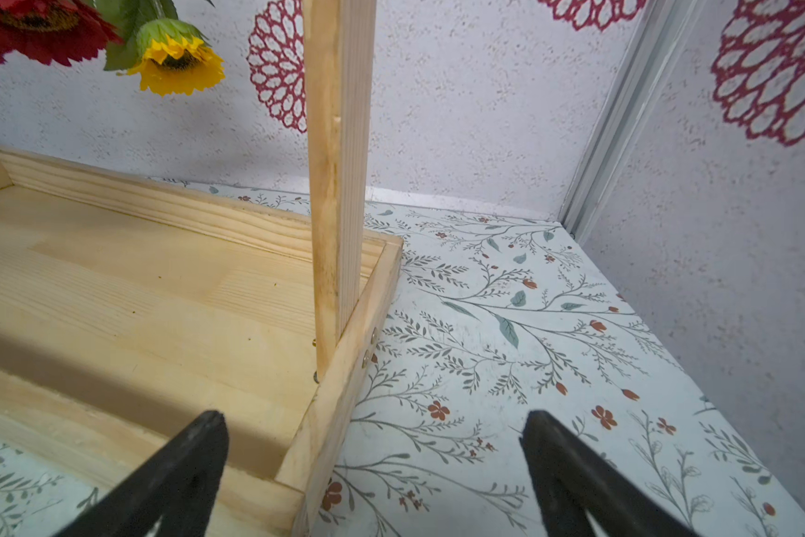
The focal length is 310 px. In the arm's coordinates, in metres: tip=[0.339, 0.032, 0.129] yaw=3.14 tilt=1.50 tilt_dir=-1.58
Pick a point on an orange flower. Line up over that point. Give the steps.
Orange flower: at (600, 411)
Where the gripper would land: below the image
Gap right in the image ~ 0.187 m
Gap up in the image ~ 0.098 m
Image right, in the arm's axes = (cos(yaw), sin(yaw)) = (cos(3.14), sin(3.14)) = (-1.000, 0.002)
Image up, in the arm's axes = (-sin(yaw), cos(yaw)) = (-0.002, -1.000)
Move = gap right * image right + gap up * image up = 0.187 * (-1.000, 0.002) + 0.098 * (-0.002, -1.000) = (-0.187, -0.098) m
Goal = tip + move = (0.339, 0.032) + (-0.187, -0.098) = (0.152, -0.066) m
Distance to move = sqrt((-0.187)**2 + (-0.098)**2) = 0.211 m
Lined up before moving (within 0.02 m)? 0.211 >= 0.02, so no
